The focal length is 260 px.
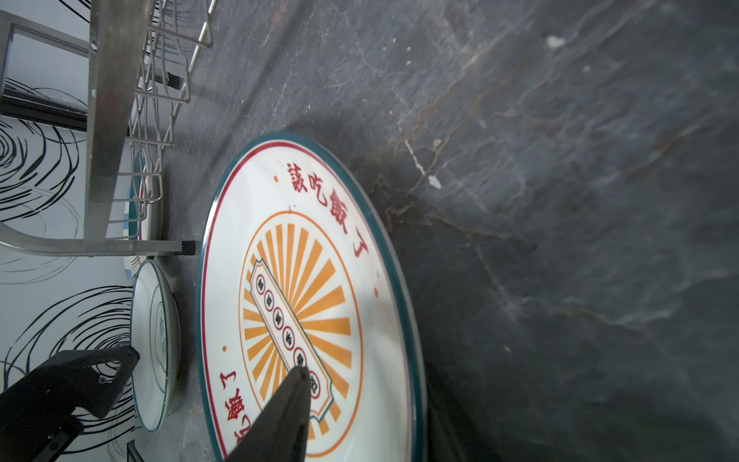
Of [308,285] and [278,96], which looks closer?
[308,285]

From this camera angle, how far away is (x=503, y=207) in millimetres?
80

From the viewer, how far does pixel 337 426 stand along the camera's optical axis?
0.385ft

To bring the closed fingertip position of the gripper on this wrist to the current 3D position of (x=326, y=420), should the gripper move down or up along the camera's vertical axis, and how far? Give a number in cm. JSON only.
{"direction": "down", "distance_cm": 3.5}

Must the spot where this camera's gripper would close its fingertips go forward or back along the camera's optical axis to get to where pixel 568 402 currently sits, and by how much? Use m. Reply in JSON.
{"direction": "back", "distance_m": 0.026}

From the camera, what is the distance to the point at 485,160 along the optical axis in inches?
3.28

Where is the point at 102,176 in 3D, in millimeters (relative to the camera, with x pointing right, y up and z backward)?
(-151, 29, -150)

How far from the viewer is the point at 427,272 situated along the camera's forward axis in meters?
0.097

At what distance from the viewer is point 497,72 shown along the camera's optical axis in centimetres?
8.2

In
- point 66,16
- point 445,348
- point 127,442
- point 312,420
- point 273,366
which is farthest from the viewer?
point 127,442

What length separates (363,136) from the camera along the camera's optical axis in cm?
12.0

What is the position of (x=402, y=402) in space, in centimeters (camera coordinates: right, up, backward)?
(1.5, -5.7, -9.1)

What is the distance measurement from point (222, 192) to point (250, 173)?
3.6 centimetres

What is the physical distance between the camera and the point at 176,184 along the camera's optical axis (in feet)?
1.151

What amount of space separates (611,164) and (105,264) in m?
0.902

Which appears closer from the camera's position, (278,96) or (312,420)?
(312,420)

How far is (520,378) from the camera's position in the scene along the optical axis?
76mm

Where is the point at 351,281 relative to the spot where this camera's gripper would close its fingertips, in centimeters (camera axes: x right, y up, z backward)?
(-0.3, 2.9, -1.9)

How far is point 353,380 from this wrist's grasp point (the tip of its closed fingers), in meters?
0.020

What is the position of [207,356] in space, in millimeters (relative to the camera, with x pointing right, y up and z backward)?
(-117, -90, -195)

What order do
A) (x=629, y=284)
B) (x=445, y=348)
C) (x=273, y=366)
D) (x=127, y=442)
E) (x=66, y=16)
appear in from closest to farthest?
(x=629, y=284), (x=445, y=348), (x=273, y=366), (x=66, y=16), (x=127, y=442)

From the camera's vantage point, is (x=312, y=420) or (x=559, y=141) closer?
(x=559, y=141)

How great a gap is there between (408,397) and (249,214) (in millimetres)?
139

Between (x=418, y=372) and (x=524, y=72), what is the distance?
90 mm

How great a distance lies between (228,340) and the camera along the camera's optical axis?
0.191 m
